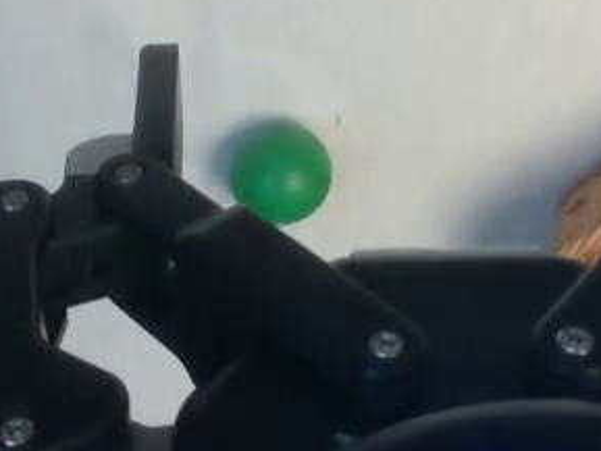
Give me the range from the camera to the point at (281, 173).
Answer:
The depth is 0.523 meters.
Is the point at (13, 73) nearer than 0.3 meters to the camera or not? (Y/N)
Answer:
N
Range to the point at (423, 146)?
Answer:
Somewhere near 0.569 meters.
the depth at the point at (570, 80)?
Answer:
The point at (570, 80) sits about 0.555 meters away.
Tell me the distance from the viewpoint to the point at (485, 28).
Answer:
0.534 meters.
Next, the distance between the point at (281, 173) and the point at (485, 28).
Answer:
The distance is about 0.105 meters.
